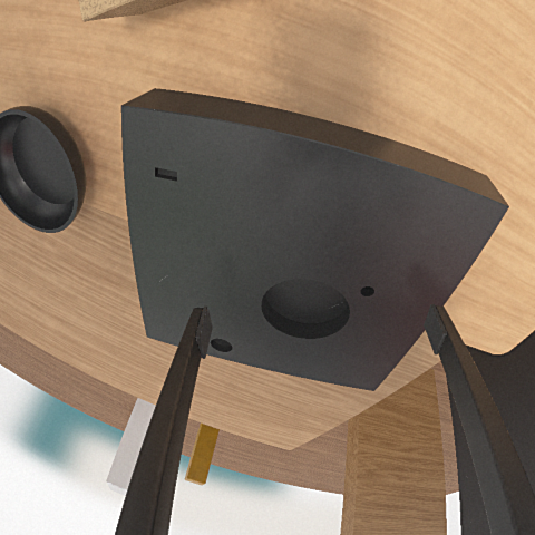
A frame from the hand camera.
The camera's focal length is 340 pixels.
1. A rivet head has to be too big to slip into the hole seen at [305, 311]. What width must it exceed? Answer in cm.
4.7 centimeters.
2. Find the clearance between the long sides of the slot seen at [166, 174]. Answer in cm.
0.5 centimeters.
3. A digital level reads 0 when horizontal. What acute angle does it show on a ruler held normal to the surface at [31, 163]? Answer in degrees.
90 degrees.
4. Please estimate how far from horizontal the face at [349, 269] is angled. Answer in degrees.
0 degrees.
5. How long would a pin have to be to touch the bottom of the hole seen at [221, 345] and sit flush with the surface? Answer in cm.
0.5 centimeters.
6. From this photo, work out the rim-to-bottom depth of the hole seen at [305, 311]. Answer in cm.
1.2 centimeters.
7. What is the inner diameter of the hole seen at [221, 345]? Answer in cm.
1.5 centimeters.
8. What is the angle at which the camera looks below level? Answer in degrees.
47 degrees.
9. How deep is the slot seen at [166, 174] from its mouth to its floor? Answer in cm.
0.3 centimeters.
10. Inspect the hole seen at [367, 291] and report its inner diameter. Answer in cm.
0.7 centimeters.
